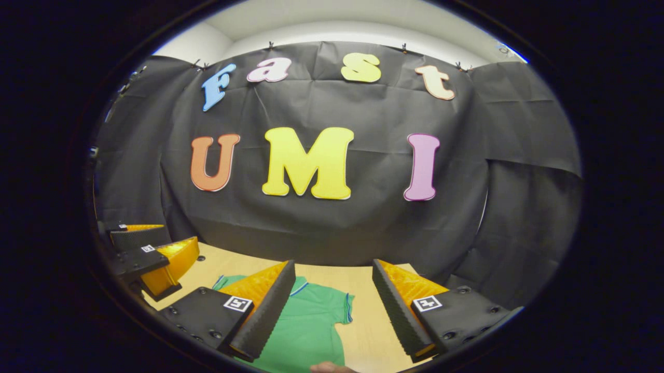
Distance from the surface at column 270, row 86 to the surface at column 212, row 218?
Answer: Approximately 78.0 centimeters.
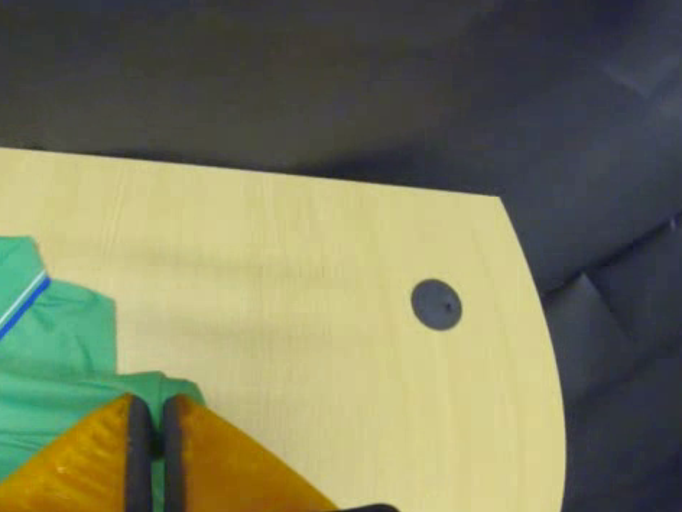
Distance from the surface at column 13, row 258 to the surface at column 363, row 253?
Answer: Approximately 30.0 centimeters.
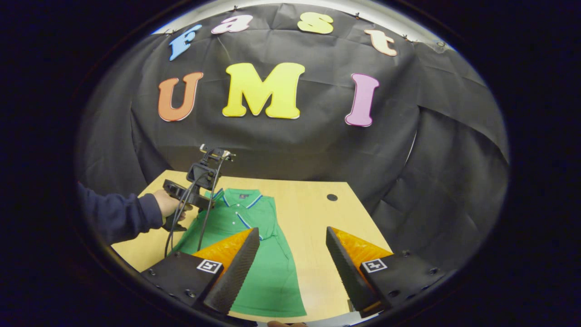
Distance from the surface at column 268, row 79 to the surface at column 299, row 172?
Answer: Approximately 54.9 centimeters.
